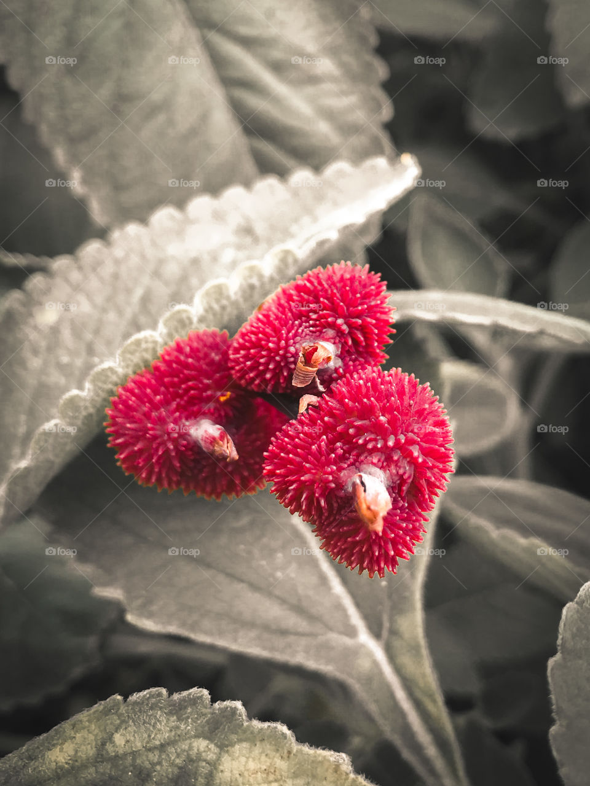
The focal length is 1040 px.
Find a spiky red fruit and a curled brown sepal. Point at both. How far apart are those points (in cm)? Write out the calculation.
Spiky red fruit: at (365, 466), depth ≈ 10.6 cm
Curled brown sepal: at (370, 501), depth ≈ 10.0 cm
Gap in the image plane ≈ 0.3 cm
Depth gap = 10.6 - 10.0 = 0.6 cm
Total distance = sqrt(gap in the image plane^2 + depth gap^2) = sqrt(0.3^2 + 0.6^2) = 0.7 cm
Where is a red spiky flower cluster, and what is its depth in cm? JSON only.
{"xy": [332, 436], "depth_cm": 10.9}
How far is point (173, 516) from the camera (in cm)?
13.5
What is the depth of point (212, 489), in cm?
12.2
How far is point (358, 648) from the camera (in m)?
0.137
